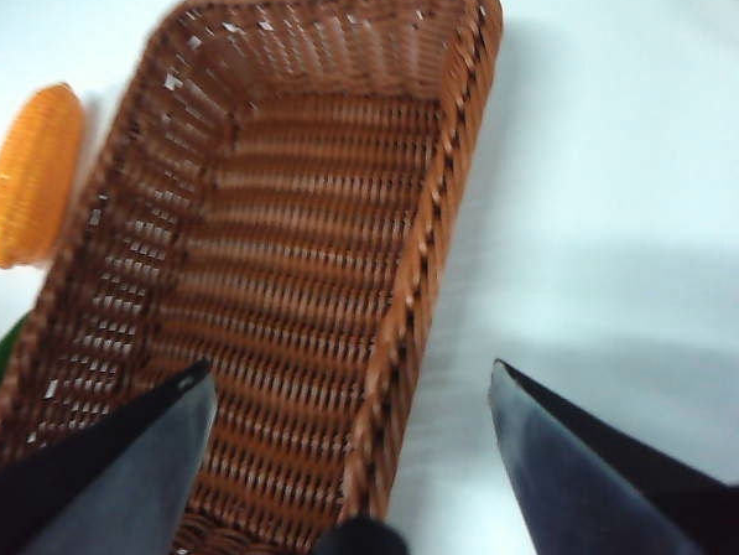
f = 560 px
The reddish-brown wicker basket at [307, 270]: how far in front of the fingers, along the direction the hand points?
Approximately 159 mm
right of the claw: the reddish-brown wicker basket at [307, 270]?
No
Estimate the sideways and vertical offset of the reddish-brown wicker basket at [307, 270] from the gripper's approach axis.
24 mm left and 32 mm down
